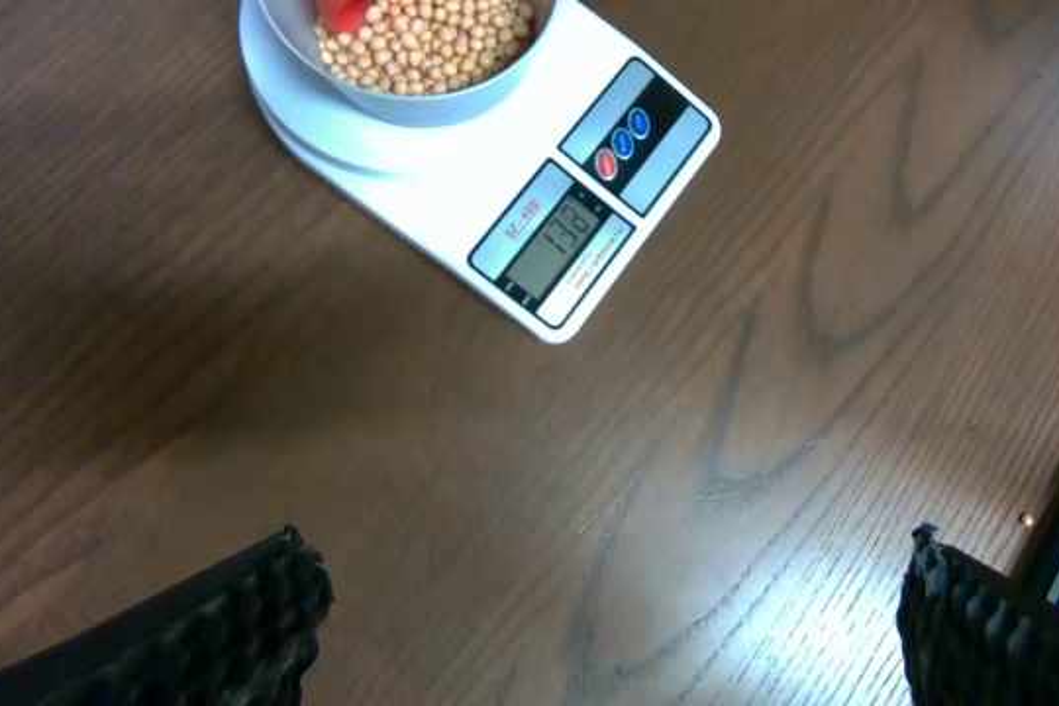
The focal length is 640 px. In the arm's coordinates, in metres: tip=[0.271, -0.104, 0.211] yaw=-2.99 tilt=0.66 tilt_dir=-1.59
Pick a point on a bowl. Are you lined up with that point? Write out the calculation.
Bowl: pixel (414, 110)
Spot straight below the gripper: (553, 508)
Offset right in the image ≈ -0.065 m
Offset up in the image ≈ 0.160 m
Image right, in the arm's axes = (cos(yaw), sin(yaw)) = (cos(-2.99), sin(-2.99)) = (-0.989, -0.151)
Image up, in the arm's axes = (-sin(yaw), cos(yaw)) = (0.151, -0.989)
Move = offset right · image right + offset up · image up = -0.065 · (-0.989, -0.151) + 0.160 · (0.151, -0.989) = (0.088, -0.148) m
New position = tip + move = (0.271, -0.104) + (0.088, -0.148) = (0.359, -0.252) m
Length of the move = √(0.088² + (-0.148)²) = 0.172 m
Lined up (within 0.02 m)? 0.172 ≥ 0.02, so no
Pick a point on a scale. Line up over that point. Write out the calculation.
Scale: pixel (528, 193)
Spot straight below the gripper: (553, 508)
Offset right in the image ≈ -0.019 m
Offset up in the image ≈ 0.150 m
Image right, in the arm's axes = (cos(yaw), sin(yaw)) = (cos(-2.99), sin(-2.99)) = (-0.989, -0.151)
Image up, in the arm's axes = (-sin(yaw), cos(yaw)) = (0.151, -0.989)
Move = offset right · image right + offset up · image up = -0.019 · (-0.989, -0.151) + 0.150 · (0.151, -0.989) = (0.041, -0.145) m
New position = tip + move = (0.271, -0.104) + (0.041, -0.145) = (0.312, -0.249) m
Length of the move = √(0.041² + (-0.145)²) = 0.151 m
Lined up already (within 0.02 m)? 0.151 ≥ 0.02, so no
